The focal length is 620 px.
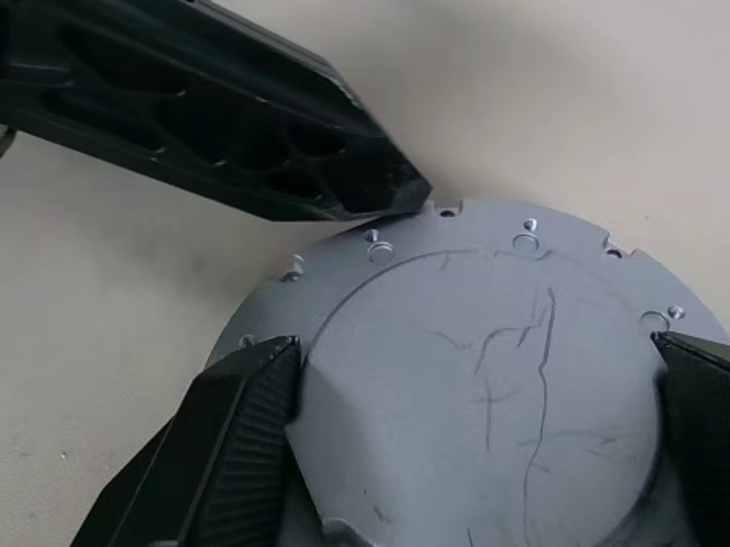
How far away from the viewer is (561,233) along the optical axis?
0.367 ft

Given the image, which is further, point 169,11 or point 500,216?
point 500,216

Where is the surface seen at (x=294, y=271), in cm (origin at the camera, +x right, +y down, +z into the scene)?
(-1.2, 0.0, 11.3)

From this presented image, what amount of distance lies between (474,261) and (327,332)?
0.028 m

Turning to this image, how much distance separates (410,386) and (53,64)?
0.065m

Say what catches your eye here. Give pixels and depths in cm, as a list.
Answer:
- round grey metal motor housing (482, 383): 9.1 cm

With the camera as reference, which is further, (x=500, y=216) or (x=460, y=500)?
(x=500, y=216)

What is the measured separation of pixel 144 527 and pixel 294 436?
32 mm

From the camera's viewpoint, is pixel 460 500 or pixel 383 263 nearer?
pixel 460 500

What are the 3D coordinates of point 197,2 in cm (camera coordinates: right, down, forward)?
(-2.4, -3.8, 9.0)

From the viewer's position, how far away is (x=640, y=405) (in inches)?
3.45

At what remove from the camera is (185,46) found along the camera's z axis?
0.084 meters

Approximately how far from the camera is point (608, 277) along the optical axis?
0.105m

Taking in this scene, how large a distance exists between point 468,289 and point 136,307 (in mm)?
78

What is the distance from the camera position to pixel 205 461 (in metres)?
0.064

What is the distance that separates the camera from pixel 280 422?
0.087m

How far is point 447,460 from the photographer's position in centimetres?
8.5

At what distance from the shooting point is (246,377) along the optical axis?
0.079 metres
